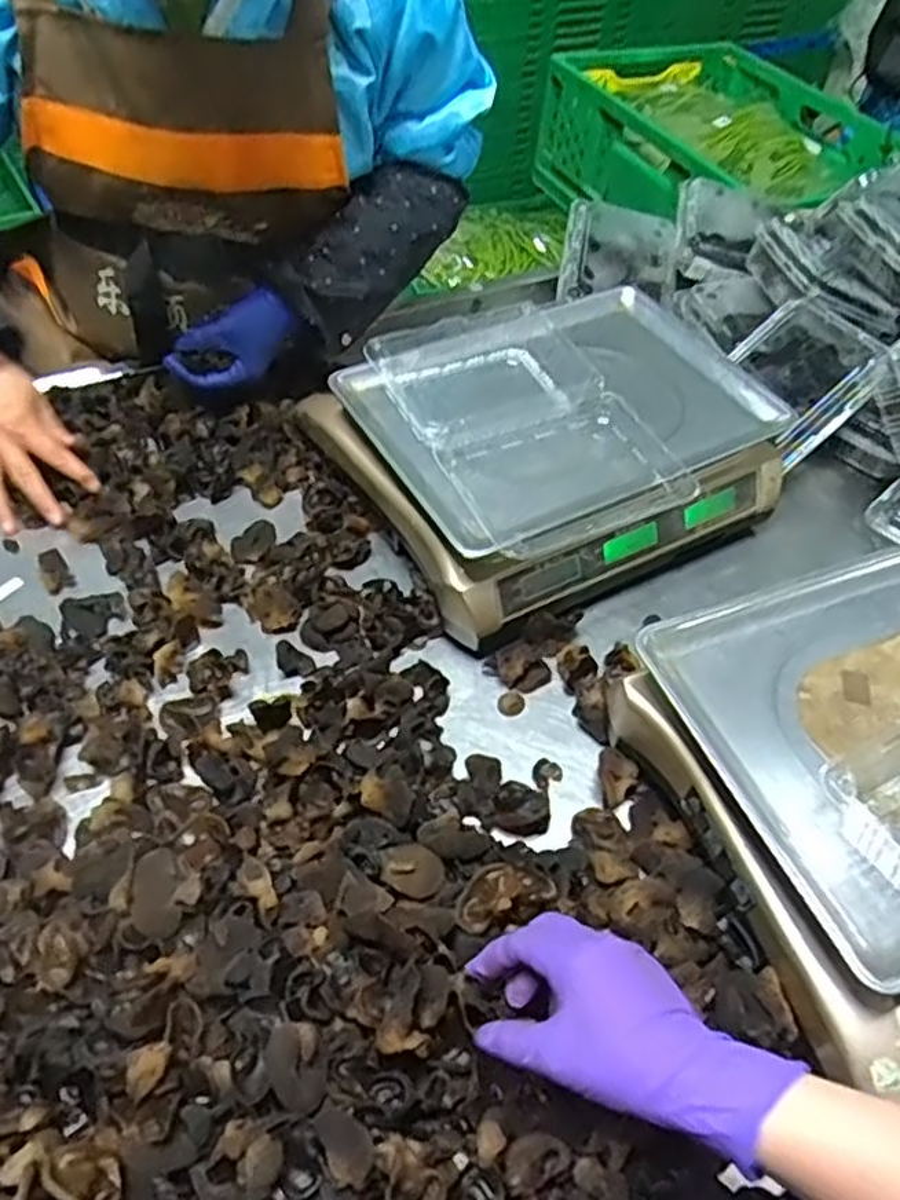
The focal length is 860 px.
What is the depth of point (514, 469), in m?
0.742
